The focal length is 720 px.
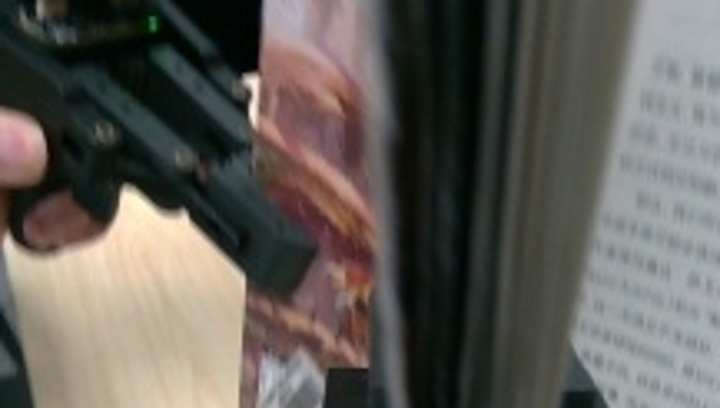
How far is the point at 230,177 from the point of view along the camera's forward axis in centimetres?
21.5

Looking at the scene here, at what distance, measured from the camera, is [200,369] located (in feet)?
1.044

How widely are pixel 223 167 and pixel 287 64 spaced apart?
3.9cm

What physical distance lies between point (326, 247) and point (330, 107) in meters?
0.040

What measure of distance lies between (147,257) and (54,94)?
197mm

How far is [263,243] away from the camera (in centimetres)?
20.6

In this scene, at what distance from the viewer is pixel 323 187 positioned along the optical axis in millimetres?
202

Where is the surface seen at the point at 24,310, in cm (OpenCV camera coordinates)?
(-16.6, 5.3, 35.9)

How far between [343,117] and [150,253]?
0.778 feet

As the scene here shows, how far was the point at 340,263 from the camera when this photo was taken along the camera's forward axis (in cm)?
20.7

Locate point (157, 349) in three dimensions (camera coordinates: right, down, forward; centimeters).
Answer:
(-9.3, 6.8, 33.0)

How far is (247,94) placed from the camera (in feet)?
0.823

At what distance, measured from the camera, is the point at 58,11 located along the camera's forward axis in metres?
0.229

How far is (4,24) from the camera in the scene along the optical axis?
217mm

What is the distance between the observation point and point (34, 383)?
315 mm

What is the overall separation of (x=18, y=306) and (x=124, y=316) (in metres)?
0.057

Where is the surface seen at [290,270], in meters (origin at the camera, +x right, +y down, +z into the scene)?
(-0.020, 0.019, 0.208)
